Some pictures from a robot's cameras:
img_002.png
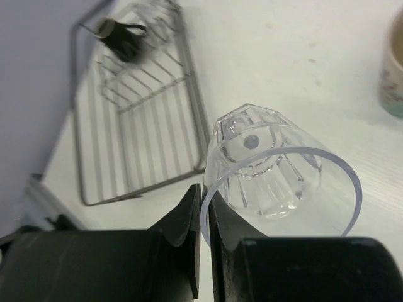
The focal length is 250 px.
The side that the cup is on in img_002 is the right.
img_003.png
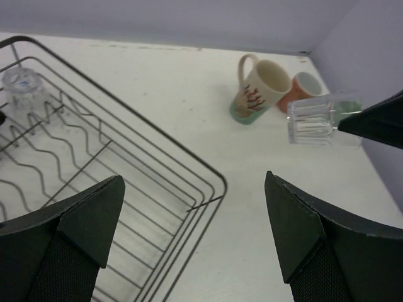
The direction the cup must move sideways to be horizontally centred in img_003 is left.
